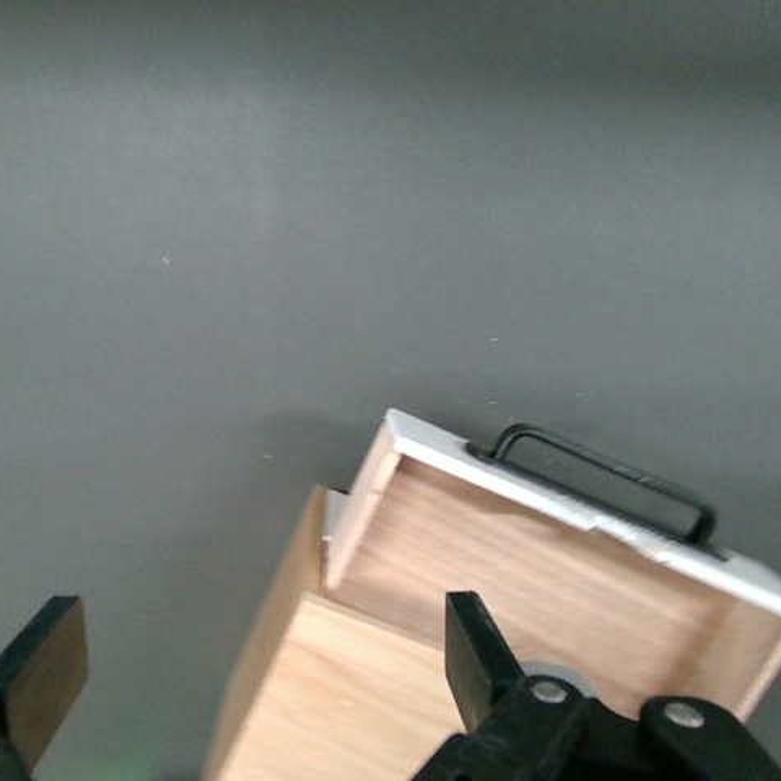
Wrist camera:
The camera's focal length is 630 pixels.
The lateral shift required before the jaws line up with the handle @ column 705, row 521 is 30.4 centimetres right.
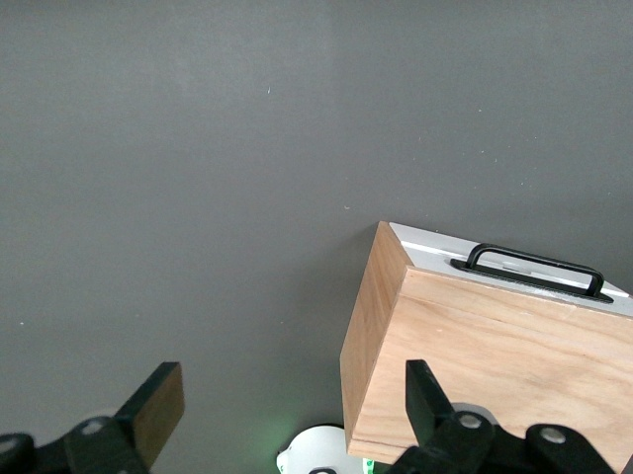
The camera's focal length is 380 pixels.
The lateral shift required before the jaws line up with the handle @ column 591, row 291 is 33.7 centimetres right.
